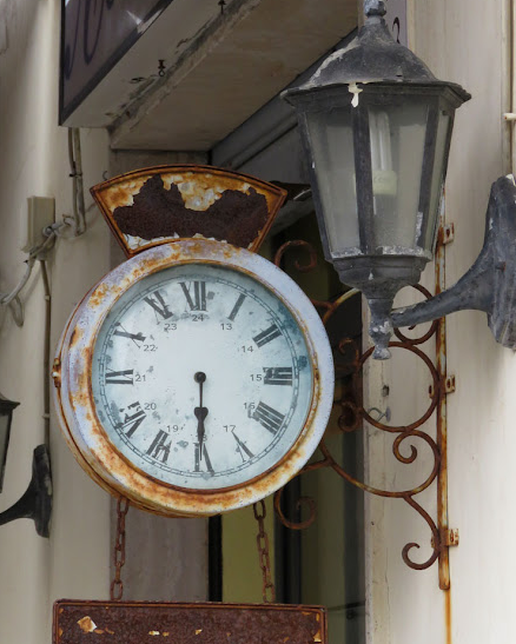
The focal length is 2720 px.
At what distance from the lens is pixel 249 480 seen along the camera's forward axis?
4.70 metres

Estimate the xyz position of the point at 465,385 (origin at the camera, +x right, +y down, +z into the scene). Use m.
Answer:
(0.36, 0.11, 4.66)

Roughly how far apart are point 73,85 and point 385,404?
9.49ft

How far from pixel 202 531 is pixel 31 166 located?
274 cm

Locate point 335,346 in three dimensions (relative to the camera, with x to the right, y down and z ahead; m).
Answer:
(0.21, 0.07, 7.40)

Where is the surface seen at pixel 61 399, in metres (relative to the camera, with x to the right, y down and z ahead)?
(-0.34, 0.14, 4.75)

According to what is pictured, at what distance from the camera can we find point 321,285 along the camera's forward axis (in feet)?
25.5

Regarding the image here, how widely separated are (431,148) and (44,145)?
613 centimetres

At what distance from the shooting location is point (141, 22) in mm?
6919

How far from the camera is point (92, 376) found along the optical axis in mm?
4710

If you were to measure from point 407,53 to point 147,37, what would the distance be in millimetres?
2770

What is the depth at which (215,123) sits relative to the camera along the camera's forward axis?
8.00 metres

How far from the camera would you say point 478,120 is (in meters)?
4.64

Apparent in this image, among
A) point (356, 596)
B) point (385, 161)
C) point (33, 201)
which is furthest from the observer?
point (33, 201)

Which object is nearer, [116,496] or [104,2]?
[116,496]

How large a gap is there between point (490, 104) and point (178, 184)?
749 millimetres

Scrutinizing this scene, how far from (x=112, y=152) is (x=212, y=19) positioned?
1728 millimetres

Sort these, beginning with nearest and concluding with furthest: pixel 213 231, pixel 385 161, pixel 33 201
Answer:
pixel 385 161
pixel 213 231
pixel 33 201

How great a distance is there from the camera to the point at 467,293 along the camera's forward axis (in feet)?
14.1

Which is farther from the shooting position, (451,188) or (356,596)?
(356,596)

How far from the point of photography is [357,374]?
17.6 feet

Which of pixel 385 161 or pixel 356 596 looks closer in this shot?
pixel 385 161

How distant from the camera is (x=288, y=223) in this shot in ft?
26.2
